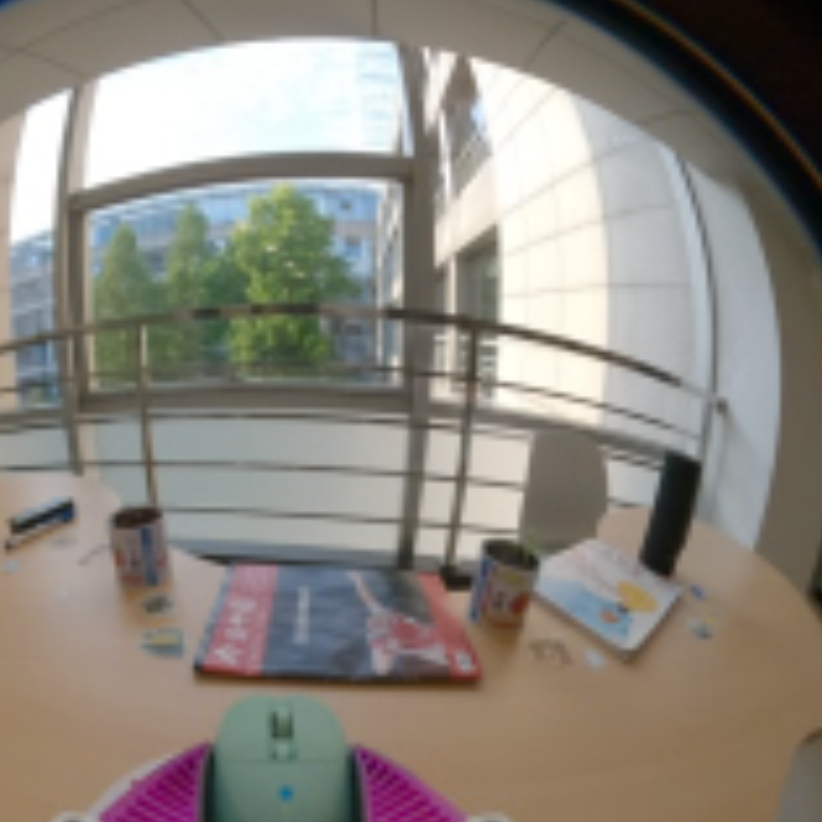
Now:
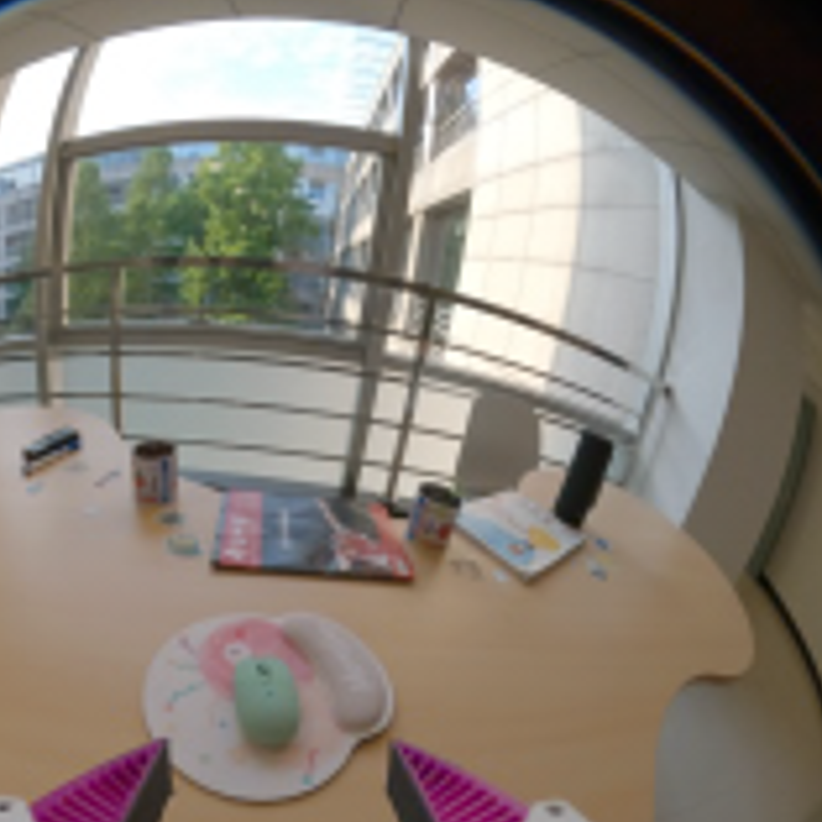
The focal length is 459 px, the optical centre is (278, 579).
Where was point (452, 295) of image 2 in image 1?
[494, 326]
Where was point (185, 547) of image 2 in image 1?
[165, 644]
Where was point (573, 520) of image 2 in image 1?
[662, 568]
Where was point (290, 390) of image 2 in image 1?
[334, 448]
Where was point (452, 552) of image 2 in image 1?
[530, 631]
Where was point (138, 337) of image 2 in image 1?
[168, 399]
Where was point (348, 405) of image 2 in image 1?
[398, 461]
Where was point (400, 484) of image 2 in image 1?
[461, 544]
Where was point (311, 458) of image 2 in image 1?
[363, 522]
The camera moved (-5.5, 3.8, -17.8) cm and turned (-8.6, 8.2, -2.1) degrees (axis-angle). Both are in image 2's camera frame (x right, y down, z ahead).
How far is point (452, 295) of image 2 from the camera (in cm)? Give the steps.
Match in image 1: (494, 326)
Lens distortion: too large to triangulate
Depth ≈ 148.9 cm
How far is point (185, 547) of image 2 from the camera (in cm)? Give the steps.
Match in image 1: (165, 644)
Lens distortion: small
Corrected for the turn = (165, 644) rotated by (8.6, -8.2, 2.1) degrees = (92, 570)
Shift in x = 92 - 185 = -93 px
Pixels from centre = 92 - 278 = -186 px
Depth = (focal length * move right - pixels from centre * move ahead) / shift = (459 * (-5.5) - (-186) * (-17.8)) / (-93) = (-2524.5 - 3310.8) / (-93) = -5835.3 / (-93) = 62.7 cm
